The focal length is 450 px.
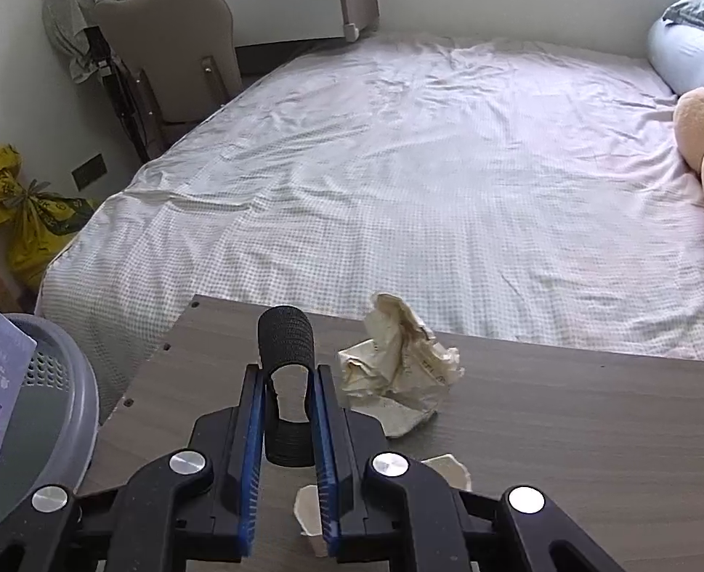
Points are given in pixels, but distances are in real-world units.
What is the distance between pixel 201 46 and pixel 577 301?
114.6 centimetres

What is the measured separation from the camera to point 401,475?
7.7cm

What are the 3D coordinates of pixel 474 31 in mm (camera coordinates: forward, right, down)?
(1433, 492, -934)

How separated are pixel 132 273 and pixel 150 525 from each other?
558 mm

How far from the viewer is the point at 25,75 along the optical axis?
1.096 m

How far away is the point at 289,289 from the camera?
0.505 m

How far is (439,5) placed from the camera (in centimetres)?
140.6

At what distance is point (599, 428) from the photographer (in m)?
0.246

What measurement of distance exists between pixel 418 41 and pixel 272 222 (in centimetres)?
112.8

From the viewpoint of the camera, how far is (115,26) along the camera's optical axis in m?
1.030

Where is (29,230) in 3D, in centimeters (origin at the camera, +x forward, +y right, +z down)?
(111.6, -99.5, -16.7)

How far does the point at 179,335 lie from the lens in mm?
339

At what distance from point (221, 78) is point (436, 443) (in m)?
1.213

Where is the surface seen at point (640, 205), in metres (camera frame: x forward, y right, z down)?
(0.579, 0.452, -0.116)

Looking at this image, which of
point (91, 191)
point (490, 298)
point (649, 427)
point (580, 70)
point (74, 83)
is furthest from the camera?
point (91, 191)

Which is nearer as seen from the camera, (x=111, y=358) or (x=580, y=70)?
(x=111, y=358)

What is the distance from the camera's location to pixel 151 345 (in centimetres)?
50.0

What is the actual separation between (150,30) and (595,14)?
1.527m

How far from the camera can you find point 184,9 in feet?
3.174

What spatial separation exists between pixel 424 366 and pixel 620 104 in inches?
41.11

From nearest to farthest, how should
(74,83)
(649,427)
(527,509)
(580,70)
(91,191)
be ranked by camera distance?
(527,509) < (649,427) < (580,70) < (74,83) < (91,191)

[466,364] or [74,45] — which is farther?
[74,45]

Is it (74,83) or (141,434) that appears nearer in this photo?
(141,434)
